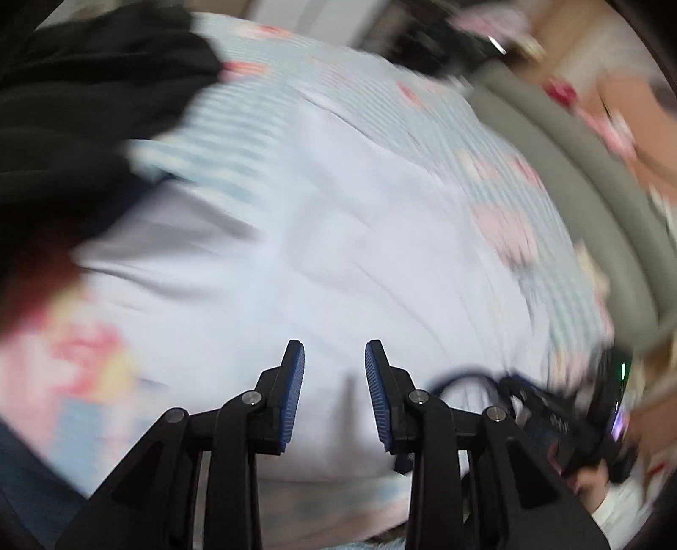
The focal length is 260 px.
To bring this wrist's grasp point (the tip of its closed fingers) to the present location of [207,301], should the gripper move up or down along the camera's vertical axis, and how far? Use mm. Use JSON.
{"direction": "up", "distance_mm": 22}

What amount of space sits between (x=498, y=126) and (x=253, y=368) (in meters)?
1.36

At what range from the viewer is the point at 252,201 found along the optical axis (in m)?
0.19

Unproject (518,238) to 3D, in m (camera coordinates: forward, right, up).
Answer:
(0.440, 0.388, 0.086)

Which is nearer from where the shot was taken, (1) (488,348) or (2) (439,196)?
(1) (488,348)

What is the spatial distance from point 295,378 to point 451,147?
2.402 feet

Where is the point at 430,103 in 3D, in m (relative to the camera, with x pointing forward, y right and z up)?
(0.738, 0.351, 0.638)

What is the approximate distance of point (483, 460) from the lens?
0.171 ft

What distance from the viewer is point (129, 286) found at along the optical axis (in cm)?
11.4

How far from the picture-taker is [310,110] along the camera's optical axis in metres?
0.33

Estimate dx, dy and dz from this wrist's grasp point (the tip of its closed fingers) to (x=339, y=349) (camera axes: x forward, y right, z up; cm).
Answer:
(3.6, 0.4, -1.1)

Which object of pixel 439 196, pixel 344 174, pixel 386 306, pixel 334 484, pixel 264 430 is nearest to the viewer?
pixel 264 430

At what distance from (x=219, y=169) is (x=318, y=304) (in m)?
0.14

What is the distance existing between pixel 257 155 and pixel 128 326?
0.611 ft

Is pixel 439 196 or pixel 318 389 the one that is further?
pixel 439 196

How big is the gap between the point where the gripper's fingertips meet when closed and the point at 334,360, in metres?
0.04

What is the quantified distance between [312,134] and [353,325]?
25.5 cm

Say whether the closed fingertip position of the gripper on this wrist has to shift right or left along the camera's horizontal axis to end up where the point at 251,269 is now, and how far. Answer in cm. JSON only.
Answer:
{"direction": "left", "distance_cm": 5.3}

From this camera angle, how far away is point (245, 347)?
13.8 centimetres

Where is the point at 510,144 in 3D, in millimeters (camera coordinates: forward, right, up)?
(816, 765, 584)

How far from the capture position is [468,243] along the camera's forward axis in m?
0.36

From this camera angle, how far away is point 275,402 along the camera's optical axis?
0.251 ft

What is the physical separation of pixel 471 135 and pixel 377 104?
1.419ft

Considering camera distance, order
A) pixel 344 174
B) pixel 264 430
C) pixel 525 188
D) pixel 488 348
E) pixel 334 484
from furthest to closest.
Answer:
pixel 525 188 > pixel 344 174 > pixel 488 348 > pixel 334 484 > pixel 264 430

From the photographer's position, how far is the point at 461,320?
249 millimetres

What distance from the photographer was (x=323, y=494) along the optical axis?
119 millimetres

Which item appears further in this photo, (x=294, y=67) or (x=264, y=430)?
(x=294, y=67)
